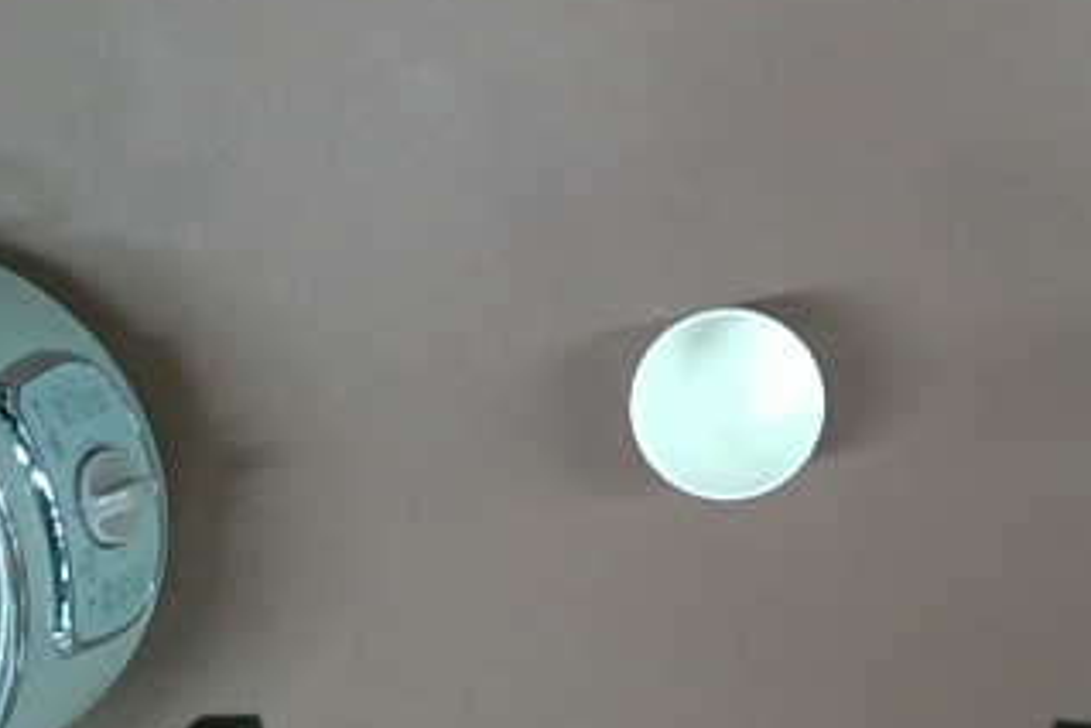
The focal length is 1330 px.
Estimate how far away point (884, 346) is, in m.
0.606
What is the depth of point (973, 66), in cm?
59.0
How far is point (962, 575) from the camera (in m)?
0.617
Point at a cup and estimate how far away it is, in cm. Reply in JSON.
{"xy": [723, 394], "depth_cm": 57.1}
